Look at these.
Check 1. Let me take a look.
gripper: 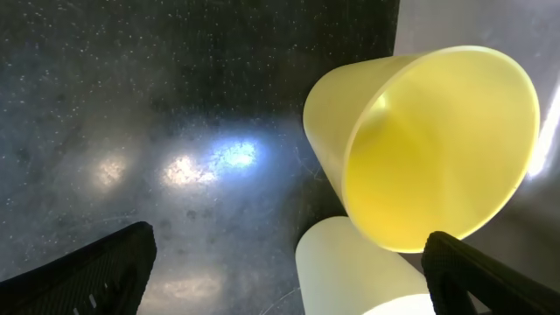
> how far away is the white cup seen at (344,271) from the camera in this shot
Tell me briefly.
Roughly 5.9 in from the viewpoint.
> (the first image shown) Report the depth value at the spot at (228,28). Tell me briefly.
5.8 in or so.
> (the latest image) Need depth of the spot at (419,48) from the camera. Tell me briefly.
Estimated at 7.0 in.
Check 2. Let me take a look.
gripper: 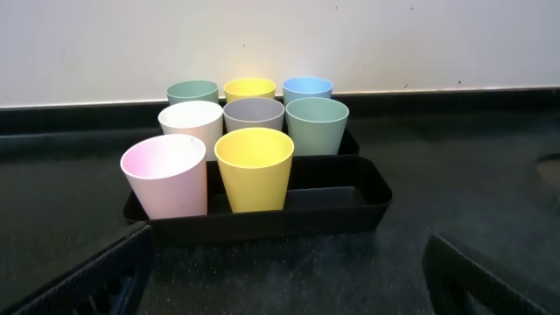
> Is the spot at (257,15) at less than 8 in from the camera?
No
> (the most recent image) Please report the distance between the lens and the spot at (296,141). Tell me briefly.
13.3 in, roughly.
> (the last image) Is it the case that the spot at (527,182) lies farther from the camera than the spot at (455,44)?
No
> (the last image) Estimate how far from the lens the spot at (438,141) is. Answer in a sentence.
Its depth is about 18.0 in.
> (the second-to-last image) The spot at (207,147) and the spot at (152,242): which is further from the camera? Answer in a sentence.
That's the spot at (207,147).
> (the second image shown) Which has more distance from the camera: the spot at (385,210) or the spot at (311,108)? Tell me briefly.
The spot at (311,108).
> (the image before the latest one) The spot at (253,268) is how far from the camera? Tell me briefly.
7.9 in from the camera.
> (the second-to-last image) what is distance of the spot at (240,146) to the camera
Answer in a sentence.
I'd estimate 6.6 in.
